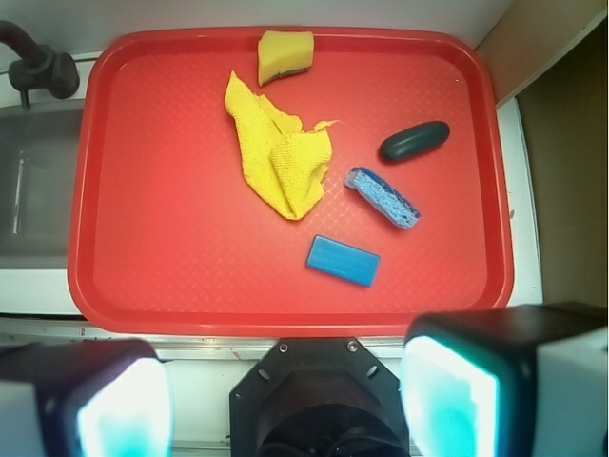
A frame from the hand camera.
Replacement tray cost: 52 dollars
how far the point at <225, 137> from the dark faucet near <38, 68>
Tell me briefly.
The distance is about 19.2 cm.
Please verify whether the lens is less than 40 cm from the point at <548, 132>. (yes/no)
Yes
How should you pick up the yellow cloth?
Pinch a raised fold of it and lift gently, since it is soft and will drape.
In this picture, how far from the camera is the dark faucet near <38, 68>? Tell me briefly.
About 27.3 cm from the camera.
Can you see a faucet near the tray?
Yes, there is a dark faucet at the upper left.
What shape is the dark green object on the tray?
It is a smooth, elongated oval.
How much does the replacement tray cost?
52 dollars
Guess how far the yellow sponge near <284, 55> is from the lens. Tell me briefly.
29.8 cm or so.
